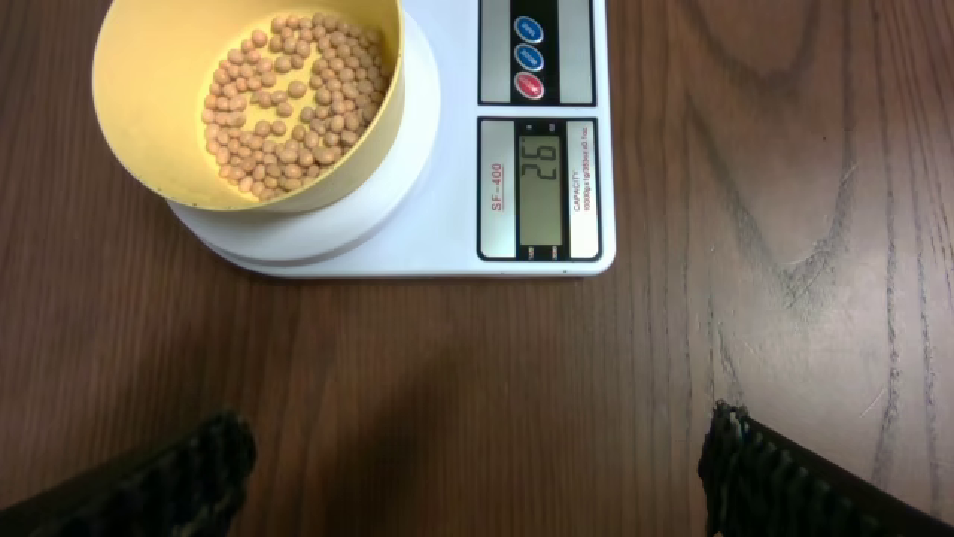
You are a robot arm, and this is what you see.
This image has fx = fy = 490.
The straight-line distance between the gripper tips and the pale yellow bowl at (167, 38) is 8.3in.
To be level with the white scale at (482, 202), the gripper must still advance 5.5in.
